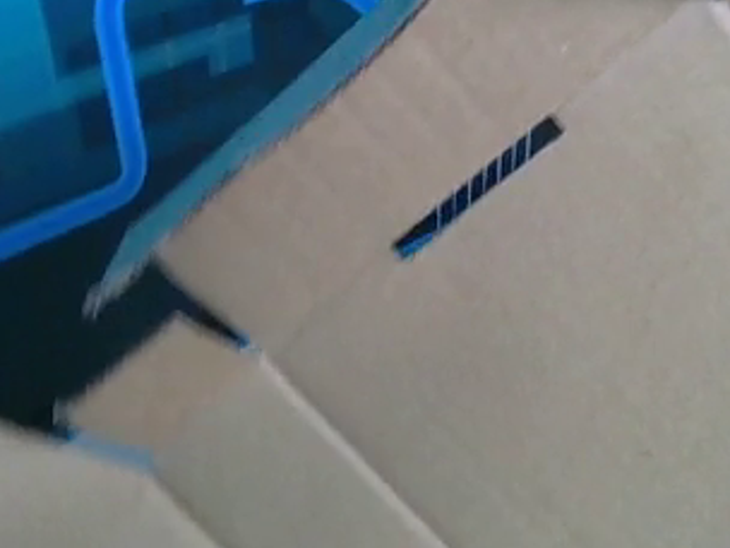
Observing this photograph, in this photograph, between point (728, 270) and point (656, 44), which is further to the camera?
point (728, 270)

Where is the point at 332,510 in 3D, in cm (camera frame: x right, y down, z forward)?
(-1.0, 6.6, 27.2)

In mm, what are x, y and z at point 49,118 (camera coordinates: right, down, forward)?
(-183, -89, 525)

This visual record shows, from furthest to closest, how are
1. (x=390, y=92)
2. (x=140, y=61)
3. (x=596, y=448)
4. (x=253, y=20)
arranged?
(x=253, y=20), (x=140, y=61), (x=596, y=448), (x=390, y=92)

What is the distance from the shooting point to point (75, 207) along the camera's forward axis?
1.857ft

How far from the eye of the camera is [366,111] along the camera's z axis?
22.2 centimetres

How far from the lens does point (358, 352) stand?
9.91 inches

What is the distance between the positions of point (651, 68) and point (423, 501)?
0.435ft

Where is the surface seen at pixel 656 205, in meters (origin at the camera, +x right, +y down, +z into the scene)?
(0.073, -0.018, 0.241)

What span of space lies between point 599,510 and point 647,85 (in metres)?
0.122

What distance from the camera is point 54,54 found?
1.665ft

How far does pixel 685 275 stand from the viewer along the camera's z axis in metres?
0.249

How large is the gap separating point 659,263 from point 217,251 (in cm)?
11.3

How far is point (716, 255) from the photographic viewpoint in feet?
0.811

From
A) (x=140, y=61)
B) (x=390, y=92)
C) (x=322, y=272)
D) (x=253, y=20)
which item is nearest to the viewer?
(x=390, y=92)

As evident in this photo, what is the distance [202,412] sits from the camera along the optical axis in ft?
0.841

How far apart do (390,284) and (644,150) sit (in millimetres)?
72

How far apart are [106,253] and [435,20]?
428mm

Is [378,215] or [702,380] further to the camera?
[702,380]

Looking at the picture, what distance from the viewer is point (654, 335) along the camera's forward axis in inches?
10.03

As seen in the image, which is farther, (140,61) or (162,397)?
(140,61)

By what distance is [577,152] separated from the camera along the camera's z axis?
0.767 feet

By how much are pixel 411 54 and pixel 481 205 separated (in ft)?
0.145
